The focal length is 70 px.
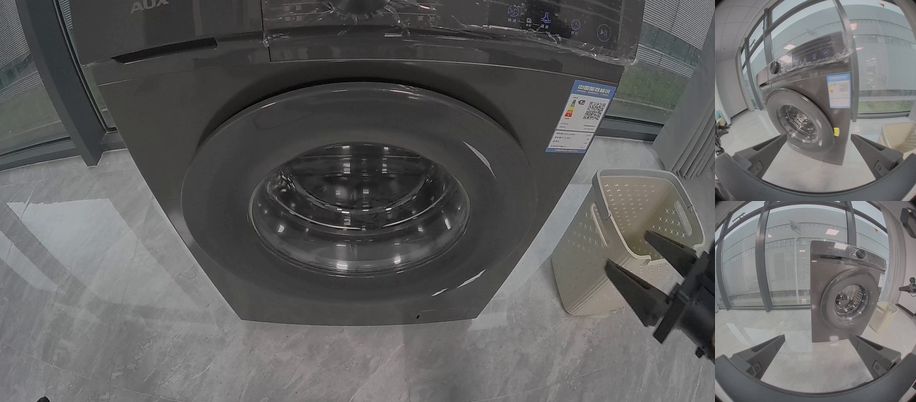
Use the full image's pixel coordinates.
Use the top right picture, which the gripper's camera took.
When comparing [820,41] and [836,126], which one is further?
[836,126]

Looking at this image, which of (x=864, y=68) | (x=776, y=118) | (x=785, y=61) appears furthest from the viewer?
(x=864, y=68)

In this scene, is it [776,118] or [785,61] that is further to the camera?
[776,118]

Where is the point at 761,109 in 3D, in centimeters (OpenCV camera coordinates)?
(-197.3, 32.7, 208.5)

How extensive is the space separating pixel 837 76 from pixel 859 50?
808mm

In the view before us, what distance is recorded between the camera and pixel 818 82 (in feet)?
0.706

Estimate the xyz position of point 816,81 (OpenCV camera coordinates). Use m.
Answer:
(0.003, -0.062, 0.215)

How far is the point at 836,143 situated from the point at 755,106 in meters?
3.217

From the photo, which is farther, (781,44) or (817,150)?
(781,44)

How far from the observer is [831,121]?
0.259 m

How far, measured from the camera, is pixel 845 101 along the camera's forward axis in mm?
204

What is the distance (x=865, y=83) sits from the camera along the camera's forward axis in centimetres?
73.9

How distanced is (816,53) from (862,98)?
3.062ft

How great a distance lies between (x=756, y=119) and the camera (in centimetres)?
153.9

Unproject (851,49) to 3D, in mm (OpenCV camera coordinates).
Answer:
(97, -137, 144)

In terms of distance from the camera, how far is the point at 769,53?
1.072 meters

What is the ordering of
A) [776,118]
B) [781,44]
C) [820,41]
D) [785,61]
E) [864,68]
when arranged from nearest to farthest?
[820,41], [785,61], [776,118], [864,68], [781,44]

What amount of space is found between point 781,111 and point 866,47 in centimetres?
107.9

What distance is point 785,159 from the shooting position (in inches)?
21.79

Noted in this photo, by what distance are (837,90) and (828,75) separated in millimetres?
54

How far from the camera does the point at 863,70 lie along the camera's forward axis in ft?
2.259

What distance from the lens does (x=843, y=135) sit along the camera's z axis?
0.859ft

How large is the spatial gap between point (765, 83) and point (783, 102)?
0.561 feet
